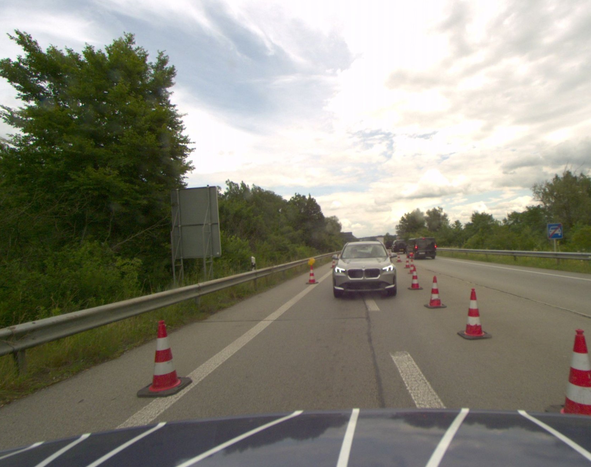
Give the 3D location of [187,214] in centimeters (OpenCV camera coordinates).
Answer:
(-352, -62, 1204)

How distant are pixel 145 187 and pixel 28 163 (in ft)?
9.29

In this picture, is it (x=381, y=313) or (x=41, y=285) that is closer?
(x=381, y=313)

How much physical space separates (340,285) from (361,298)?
107cm

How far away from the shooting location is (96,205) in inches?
500

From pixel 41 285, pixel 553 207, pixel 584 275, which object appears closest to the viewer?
pixel 41 285

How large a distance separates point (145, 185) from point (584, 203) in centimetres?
4548

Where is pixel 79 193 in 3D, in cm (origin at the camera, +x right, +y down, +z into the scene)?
(-583, -108, 1040)

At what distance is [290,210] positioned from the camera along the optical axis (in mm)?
44061

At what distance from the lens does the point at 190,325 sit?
24.8 ft

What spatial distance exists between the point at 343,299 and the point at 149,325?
491 cm

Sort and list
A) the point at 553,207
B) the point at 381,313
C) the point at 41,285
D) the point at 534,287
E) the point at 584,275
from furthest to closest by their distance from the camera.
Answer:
the point at 553,207 > the point at 584,275 > the point at 534,287 > the point at 41,285 > the point at 381,313

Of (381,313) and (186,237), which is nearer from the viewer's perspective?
(381,313)

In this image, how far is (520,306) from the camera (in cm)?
705

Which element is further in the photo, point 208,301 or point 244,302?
point 244,302

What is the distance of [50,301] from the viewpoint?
8.08 m

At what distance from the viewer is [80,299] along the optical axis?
29.4 ft

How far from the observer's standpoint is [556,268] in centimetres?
1292

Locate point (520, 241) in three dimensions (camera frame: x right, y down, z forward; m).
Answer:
(18.71, 0.59, 23.82)

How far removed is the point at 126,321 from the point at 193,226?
613 cm

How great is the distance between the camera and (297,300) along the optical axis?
9969 mm

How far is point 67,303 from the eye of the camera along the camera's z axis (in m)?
7.89

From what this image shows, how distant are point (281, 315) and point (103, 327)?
11.7ft
